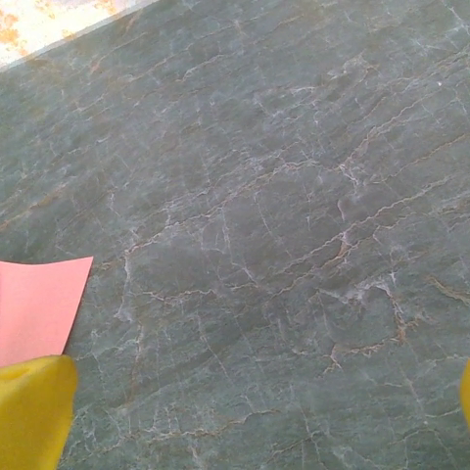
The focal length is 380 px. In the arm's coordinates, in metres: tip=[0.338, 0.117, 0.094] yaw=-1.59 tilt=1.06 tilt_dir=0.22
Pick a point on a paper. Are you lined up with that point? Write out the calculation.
Paper: at (13, 310)
Spot straight below the gripper: (345, 412)
Gap right in the picture ≈ -0.221 m
Gap up in the picture ≈ 0.072 m
Picture right, in the arm's axes = (cos(yaw), sin(yaw)) = (cos(-1.59), sin(-1.59)) = (-0.019, -1.000)
Picture up, in the arm's axes = (-sin(yaw), cos(yaw)) = (1.000, -0.019)
Move = gap right × picture right + gap up × picture up = -0.221 × (-0.019, -1.000) + 0.072 × (1.000, -0.019) = (0.076, 0.220) m
Goal = tip + move = (0.338, 0.117) + (0.076, 0.220) = (0.414, 0.337) m
Length of the move = √(0.076² + 0.220²) = 0.233 m
Lined up (within 0.02 m)? 0.233 ≥ 0.02, so no
